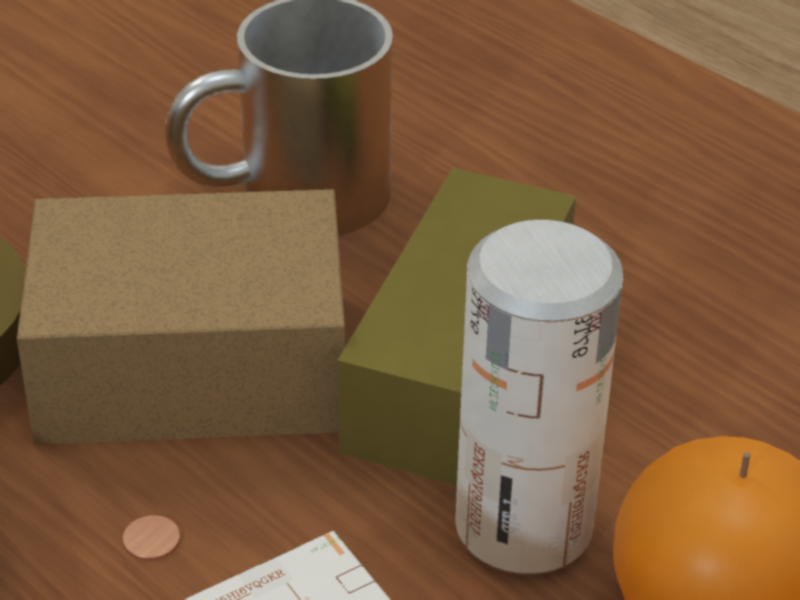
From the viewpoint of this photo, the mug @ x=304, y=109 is 0.804m away.
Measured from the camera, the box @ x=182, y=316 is 0.717m away.
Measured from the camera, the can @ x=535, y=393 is 0.630m away.
